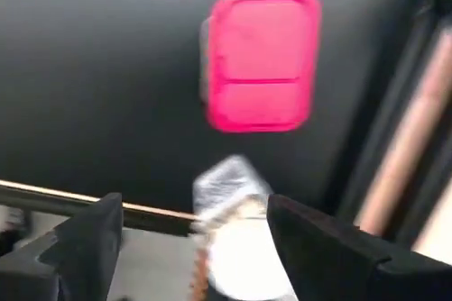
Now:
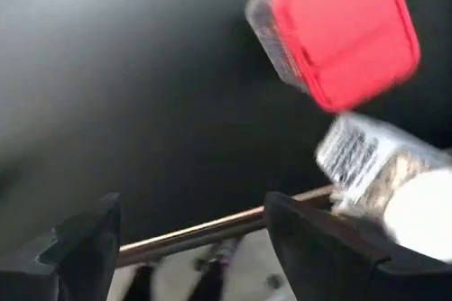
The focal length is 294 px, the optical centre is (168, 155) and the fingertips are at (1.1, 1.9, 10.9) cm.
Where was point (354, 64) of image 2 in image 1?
[255, 95]
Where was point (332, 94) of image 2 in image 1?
[226, 112]
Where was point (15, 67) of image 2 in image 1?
out of view
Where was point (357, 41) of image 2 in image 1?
[265, 78]
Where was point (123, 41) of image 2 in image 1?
out of view
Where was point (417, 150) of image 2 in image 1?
[264, 195]
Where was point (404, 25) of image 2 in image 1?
[300, 88]
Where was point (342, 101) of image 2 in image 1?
[229, 123]
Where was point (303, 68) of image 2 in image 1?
[214, 77]
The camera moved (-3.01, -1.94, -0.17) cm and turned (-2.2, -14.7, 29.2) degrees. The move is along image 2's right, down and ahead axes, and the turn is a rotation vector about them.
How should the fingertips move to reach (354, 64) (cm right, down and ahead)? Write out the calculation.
Same point in image 1: (255, 95)
Lens distortion: small
Corrected for the turn = (255, 95) rotated by (2.2, 14.7, -29.2) degrees = (293, 18)
Parallax in x = 293 - 354 = -61 px
Pixels from centre = 293 - 168 = 125 px
Depth = (focal length · move right - pixels from centre · move ahead) / parallax = (294 · (-3.01) - 125 · (-0.17)) / (-61) = (-884.94 - (-21.25)) / (-61) = -863.69 / (-61) = 14.2 cm
Right of the camera ≈ 9.1 cm
Down from the camera ≈ -4.5 cm
Offset = (right, down, depth) - fingertips = (9.1, -4.5, 14.2) - (1.1, 1.9, 10.9) = (8.0, -6.4, 3.3) cm
Between the fingers? no
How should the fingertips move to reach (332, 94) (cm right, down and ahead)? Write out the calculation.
Same point in image 1: (226, 112)
Lens distortion: small
Corrected for the turn = (226, 112) rotated by (2.2, 14.7, -29.2) degrees = (273, 52)
Parallax in x = 273 - 332 = -59 px
Pixels from centre = 273 - 168 = 105 px
Depth = (focal length · move right - pixels from centre · move ahead) / parallax = (294 · (-3.01) - 105 · (-0.17)) / (-59) = (-884.94 - (-17.85)) / (-59) = -867.09 / (-59) = 14.7 cm
Right of the camera = (x - centre x) · depth / focal length = (332 - 168) · 14.7 / 294 = 8.2 cm
Down from the camera = (y - centre y) · depth / focal length = (94 - 155) · 14.7 / 294 = -3.0 cm
Offset = (right, down, depth) - fingertips = (8.2, -3.0, 14.7) - (1.1, 1.9, 10.9) = (7.1, -4.9, 3.8) cm
Between the fingers? no
